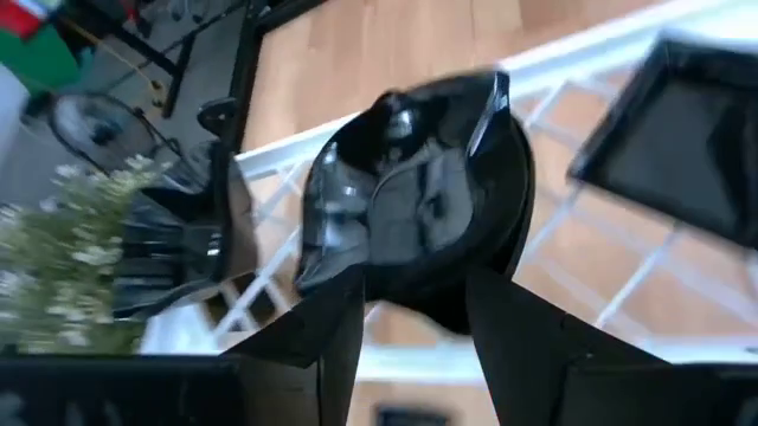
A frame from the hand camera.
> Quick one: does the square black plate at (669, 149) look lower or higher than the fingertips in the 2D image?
higher
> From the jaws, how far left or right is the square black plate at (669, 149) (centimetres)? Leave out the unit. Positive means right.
+8.7
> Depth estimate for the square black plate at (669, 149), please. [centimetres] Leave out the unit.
12.8
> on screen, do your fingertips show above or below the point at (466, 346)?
above
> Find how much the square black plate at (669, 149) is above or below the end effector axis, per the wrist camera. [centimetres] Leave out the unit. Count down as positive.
-3.3
